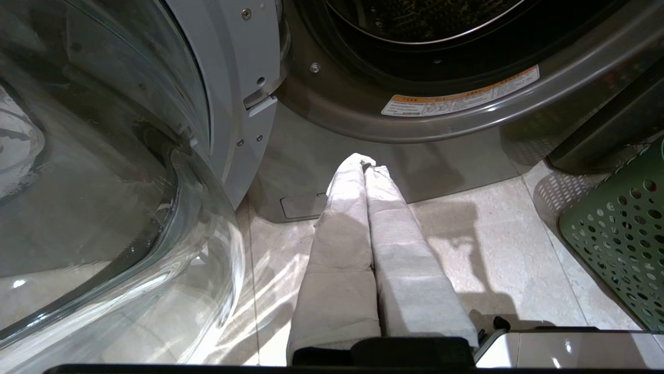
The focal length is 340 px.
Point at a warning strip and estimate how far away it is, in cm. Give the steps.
Position in the image: (461, 98)
Edges: (381, 112), (537, 79)
Apparent size = √((537 − 381)² + (112 − 79)²) = 159 px
True size ≈ 24.4 cm
Distance = focal length × true size / apparent size = 340 × 24.4 / 159 = 52.2 cm
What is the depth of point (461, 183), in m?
0.763
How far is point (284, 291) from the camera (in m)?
0.703
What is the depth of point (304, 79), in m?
0.415
